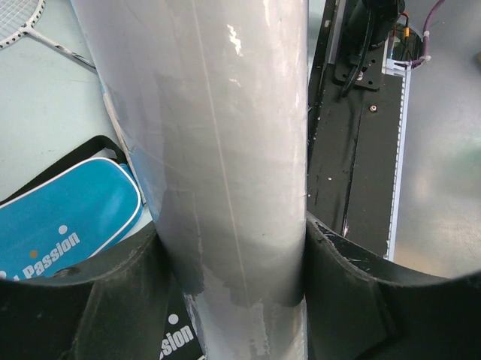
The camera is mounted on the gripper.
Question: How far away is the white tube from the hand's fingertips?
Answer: 0.090m.

